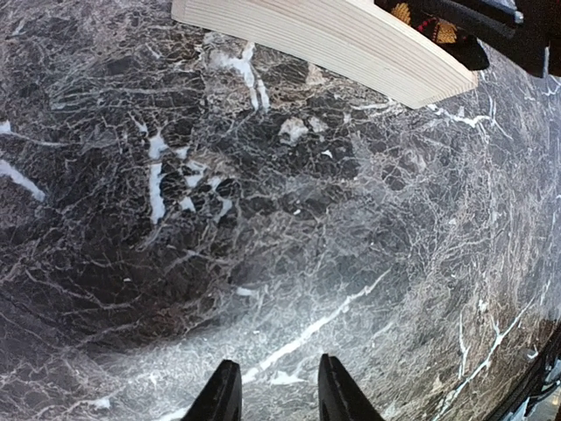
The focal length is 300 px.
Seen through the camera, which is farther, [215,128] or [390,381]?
[390,381]

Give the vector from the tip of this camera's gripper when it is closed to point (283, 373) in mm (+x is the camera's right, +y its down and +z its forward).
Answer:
(3, 32, 52)

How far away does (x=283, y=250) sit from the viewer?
0.145 m

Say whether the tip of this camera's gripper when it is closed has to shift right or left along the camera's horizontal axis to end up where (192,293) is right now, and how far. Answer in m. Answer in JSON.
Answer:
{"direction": "left", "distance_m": 0.039}

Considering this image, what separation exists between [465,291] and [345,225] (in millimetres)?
133

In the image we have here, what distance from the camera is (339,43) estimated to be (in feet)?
0.422

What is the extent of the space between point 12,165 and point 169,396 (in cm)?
13.2

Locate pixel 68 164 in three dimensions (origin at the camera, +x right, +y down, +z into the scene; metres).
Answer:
(-0.089, -0.021, 0.110)

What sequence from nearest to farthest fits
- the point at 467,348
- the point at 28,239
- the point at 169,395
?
the point at 28,239 → the point at 169,395 → the point at 467,348

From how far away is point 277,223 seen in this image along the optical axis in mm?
144

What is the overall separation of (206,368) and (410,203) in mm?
151

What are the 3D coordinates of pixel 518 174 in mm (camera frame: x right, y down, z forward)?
(256, -38, 239)

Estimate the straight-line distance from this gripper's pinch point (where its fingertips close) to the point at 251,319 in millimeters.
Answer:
48

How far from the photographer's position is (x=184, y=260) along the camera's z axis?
12.9 cm

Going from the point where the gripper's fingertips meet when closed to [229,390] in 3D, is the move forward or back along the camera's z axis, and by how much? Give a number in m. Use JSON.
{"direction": "back", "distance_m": 0.021}

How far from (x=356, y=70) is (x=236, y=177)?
0.089 m

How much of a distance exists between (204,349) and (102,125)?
113 mm

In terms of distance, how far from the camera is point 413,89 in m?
0.153

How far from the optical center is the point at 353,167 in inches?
6.31

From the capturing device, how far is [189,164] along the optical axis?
0.426ft

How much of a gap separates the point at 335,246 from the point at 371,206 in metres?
0.032

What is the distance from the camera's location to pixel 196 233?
131mm

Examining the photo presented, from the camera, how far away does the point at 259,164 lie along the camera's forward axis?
5.56 inches

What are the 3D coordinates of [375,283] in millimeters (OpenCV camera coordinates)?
(60, 42, 166)

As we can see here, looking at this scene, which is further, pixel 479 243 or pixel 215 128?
pixel 479 243

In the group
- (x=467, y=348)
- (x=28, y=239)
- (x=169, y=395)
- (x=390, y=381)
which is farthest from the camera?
(x=467, y=348)

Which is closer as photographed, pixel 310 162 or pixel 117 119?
pixel 117 119
